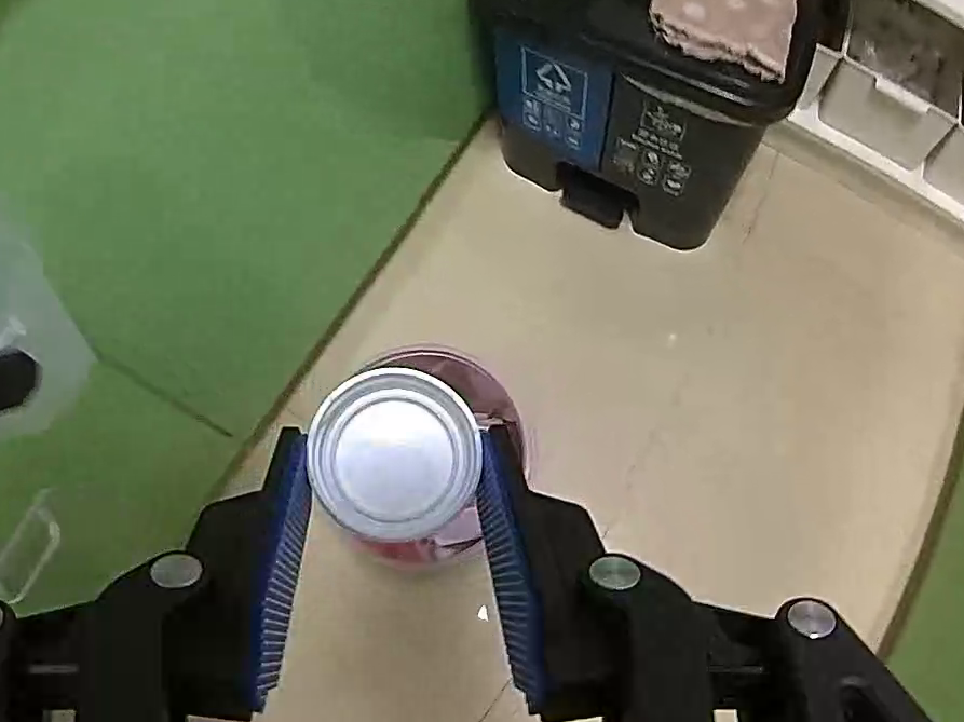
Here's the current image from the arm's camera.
Edge to edge, how wide is the small round lid near (397, 454)? (Unit: mm) Use a full sentence.
Measured across, the small round lid near (397, 454) comes to 33 mm.
Estimate the distance from the camera to the small round lid near (397, 454). (Unit: mm) Use a full sentence.
The scene depth at the small round lid near (397, 454) is 120 mm.
